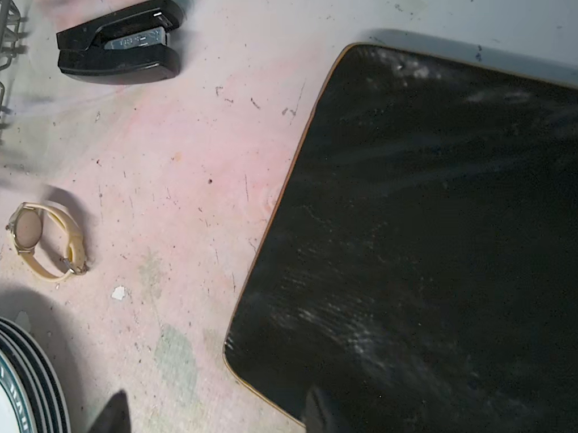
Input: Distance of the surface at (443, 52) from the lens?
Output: Around 0.246 m.
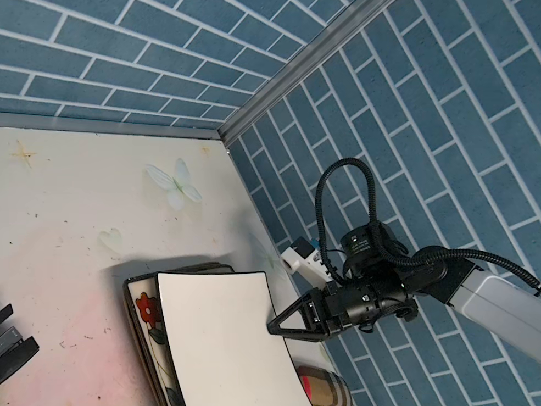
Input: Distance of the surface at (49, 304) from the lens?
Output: Around 0.323 m.
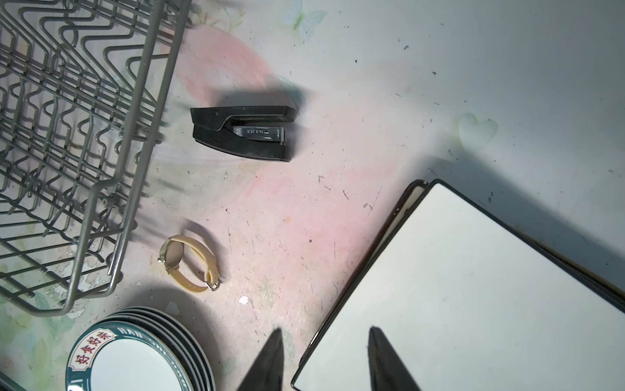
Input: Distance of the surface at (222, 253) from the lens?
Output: Around 0.271 m.
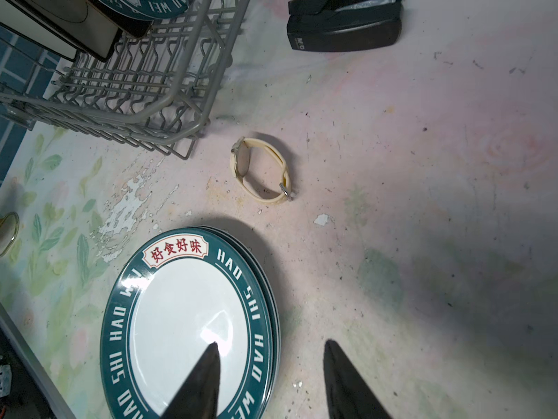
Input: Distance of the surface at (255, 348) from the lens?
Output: Around 0.180 m.
